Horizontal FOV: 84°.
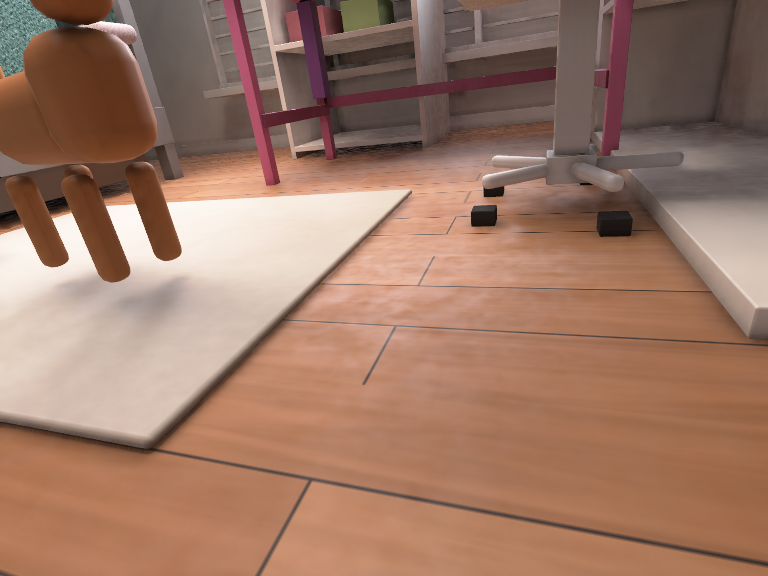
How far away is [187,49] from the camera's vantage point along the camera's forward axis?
3.202 metres

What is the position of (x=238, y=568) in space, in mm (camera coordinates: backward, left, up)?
(-305, 103, -199)

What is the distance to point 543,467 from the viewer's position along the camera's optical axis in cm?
35.1

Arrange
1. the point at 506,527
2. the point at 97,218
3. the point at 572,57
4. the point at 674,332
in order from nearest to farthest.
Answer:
the point at 506,527 < the point at 674,332 < the point at 97,218 < the point at 572,57

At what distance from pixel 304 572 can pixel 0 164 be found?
6.363ft

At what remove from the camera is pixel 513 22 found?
243.5cm

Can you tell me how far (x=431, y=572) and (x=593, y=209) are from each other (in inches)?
34.45

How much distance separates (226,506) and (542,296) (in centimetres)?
47.4

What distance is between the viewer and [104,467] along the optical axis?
412 mm

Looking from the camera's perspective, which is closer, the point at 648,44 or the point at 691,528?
the point at 691,528

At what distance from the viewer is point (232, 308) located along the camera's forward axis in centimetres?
67.3

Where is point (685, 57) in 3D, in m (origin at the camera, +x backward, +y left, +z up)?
(-1.557, -1.093, 0.836)

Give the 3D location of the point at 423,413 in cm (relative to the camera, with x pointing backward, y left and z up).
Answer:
(-42.6, -3.9, -12.5)

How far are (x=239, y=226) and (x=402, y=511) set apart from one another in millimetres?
967

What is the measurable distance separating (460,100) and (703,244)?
96.90 inches

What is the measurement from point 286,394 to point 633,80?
1.808m

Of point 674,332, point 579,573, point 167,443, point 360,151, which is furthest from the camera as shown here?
point 360,151

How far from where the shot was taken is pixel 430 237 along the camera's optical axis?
916 millimetres

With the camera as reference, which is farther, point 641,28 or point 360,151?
point 360,151

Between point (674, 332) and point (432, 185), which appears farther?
point (432, 185)

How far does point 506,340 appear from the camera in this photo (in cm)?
52.5

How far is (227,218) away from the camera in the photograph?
124.8 centimetres

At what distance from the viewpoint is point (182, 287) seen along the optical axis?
30.85 inches
